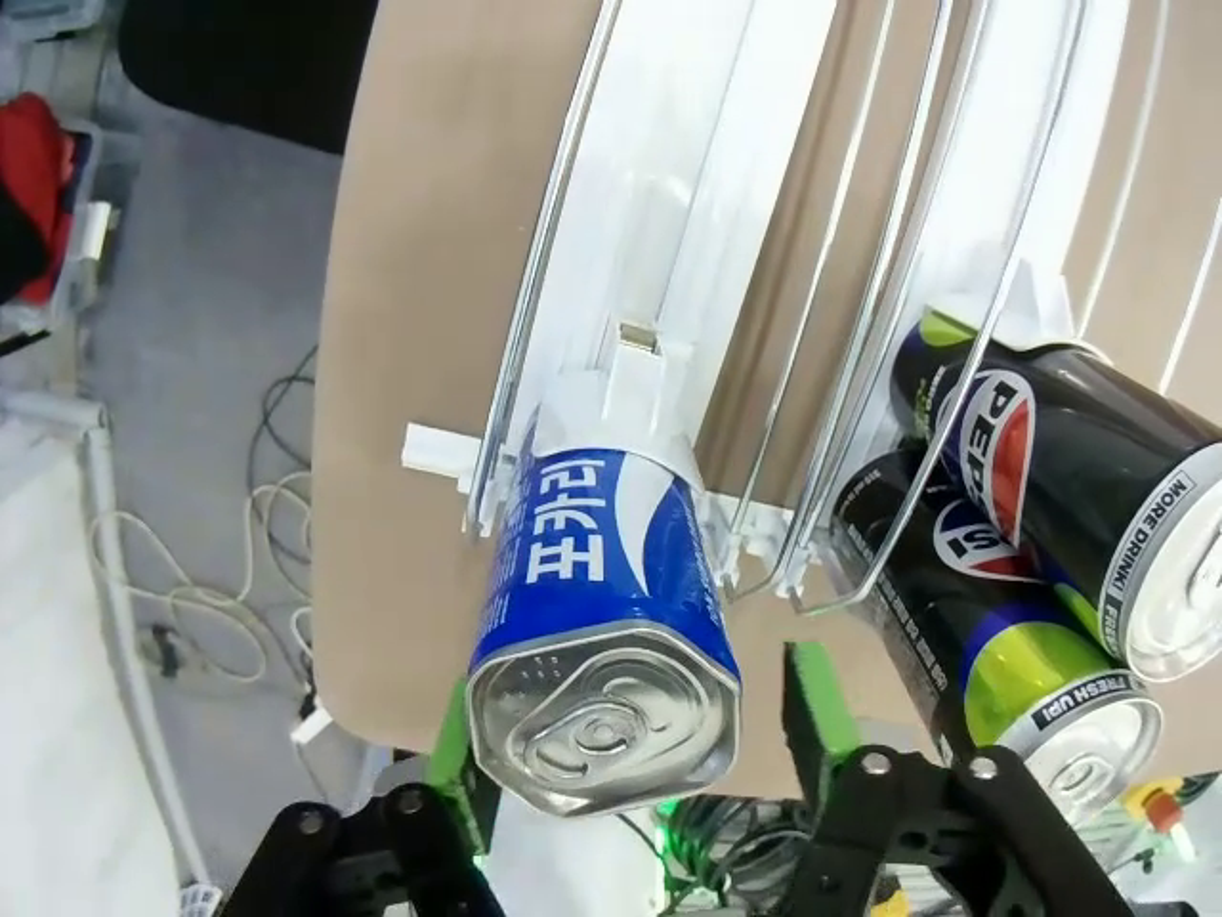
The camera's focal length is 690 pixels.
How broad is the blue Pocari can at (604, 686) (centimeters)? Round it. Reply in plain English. The real width of the blue Pocari can at (604, 686) is roughly 4 centimeters.
